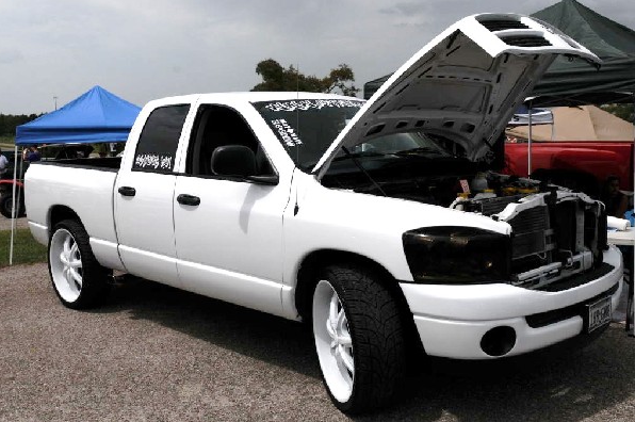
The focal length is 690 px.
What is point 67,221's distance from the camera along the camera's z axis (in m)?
6.12

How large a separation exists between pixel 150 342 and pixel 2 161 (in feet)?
52.7

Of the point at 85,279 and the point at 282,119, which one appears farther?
the point at 85,279

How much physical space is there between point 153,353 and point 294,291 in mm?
1463

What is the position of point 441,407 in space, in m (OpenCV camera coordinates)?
(0.68, 1.07, 3.77)

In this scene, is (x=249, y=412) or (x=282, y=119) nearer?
(x=249, y=412)

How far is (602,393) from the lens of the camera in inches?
156

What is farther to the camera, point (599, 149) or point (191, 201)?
point (599, 149)

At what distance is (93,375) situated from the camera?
448cm

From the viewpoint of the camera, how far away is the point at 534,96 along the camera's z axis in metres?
7.15

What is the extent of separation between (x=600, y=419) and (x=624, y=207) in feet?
18.2

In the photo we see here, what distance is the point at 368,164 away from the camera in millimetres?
4375

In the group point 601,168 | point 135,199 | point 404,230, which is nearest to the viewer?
point 404,230

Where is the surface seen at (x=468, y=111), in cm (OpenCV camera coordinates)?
(103, -68, 472)

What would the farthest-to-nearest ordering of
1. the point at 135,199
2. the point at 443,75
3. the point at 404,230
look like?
the point at 135,199 > the point at 443,75 > the point at 404,230

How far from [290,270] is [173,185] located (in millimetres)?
1310

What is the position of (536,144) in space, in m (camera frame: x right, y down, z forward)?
(3.60, -1.10, 11.40)

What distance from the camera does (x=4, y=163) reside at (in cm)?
1920

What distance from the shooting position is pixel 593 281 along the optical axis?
3.71 m

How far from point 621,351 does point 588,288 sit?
138 centimetres

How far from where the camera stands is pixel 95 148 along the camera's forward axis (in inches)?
1219

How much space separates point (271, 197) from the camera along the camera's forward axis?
4.08 metres

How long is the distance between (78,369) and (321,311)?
5.97 ft
